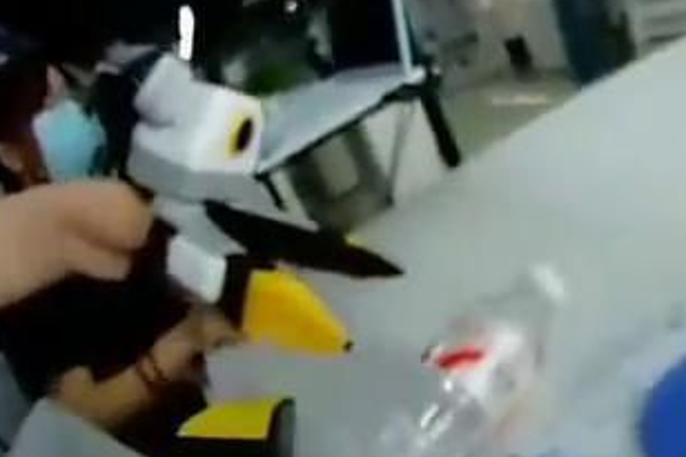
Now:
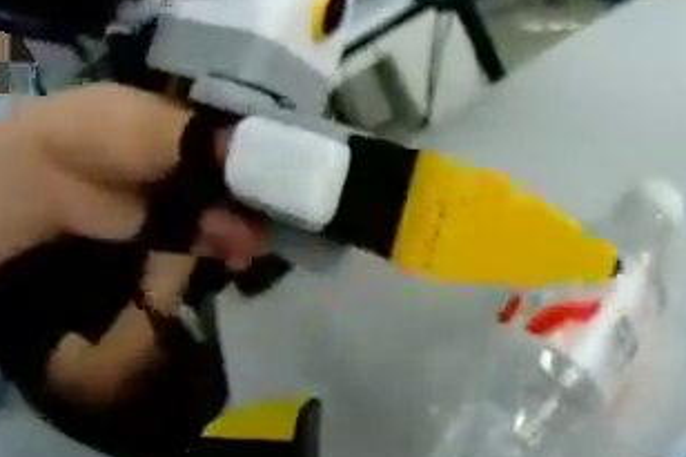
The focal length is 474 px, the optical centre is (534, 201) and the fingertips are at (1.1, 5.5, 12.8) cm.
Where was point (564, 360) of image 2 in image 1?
[460, 388]
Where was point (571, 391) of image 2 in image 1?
[463, 409]
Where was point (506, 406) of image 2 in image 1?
[421, 418]
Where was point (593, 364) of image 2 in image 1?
[480, 393]
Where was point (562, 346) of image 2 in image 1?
[459, 379]
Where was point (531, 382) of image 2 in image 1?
[438, 401]
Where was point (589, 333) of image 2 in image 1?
[476, 371]
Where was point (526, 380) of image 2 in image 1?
[435, 400]
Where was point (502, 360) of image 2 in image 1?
[422, 386]
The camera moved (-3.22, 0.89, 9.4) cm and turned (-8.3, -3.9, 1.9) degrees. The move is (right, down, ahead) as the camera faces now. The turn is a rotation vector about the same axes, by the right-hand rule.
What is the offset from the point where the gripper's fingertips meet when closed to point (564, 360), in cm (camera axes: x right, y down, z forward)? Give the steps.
Match in image 1: (460, 388)
Lens distortion: too large to triangulate
Depth by eye: about 16.0 cm
Right of the camera: about 1.0 cm
Down from the camera: about 5.6 cm
From the fingertips = (right, down, depth) - fingertips = (1.0, 5.6, 16.0) - (1.1, 5.5, 12.8) = (-0.1, 0.1, 3.2) cm
Is that point where the fingertips would close? no
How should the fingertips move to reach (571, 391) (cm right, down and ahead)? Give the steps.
Match in image 1: (463, 409)
Lens distortion: too large to triangulate
Depth by eye: about 15.9 cm
Right of the camera: about 1.3 cm
Down from the camera: about 6.7 cm
From the fingertips = (right, down, depth) - fingertips = (1.3, 6.7, 15.9) - (1.1, 5.5, 12.8) = (0.2, 1.2, 3.1) cm
Is that point where the fingertips would close? no
